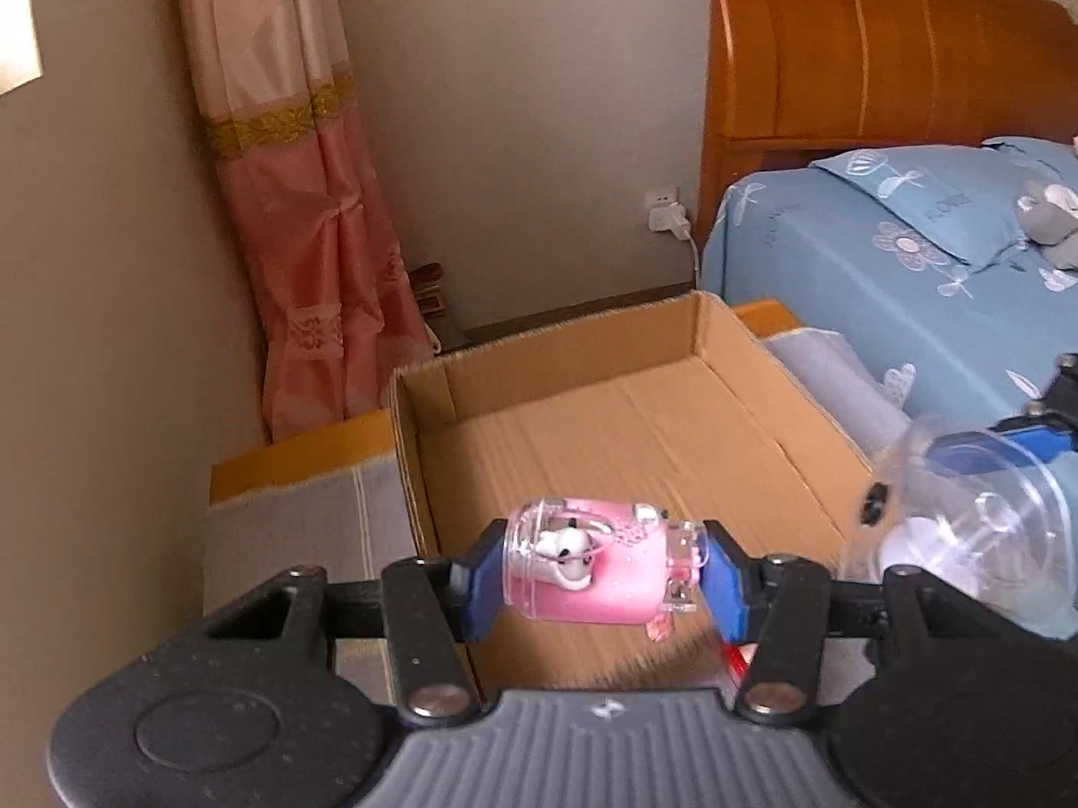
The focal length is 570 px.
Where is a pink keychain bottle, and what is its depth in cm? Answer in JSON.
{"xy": [577, 558], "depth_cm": 12.8}
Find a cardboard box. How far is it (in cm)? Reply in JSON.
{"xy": [662, 405], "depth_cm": 43.8}
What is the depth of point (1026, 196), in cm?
88.4
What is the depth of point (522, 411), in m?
0.433
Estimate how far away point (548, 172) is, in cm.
114.4
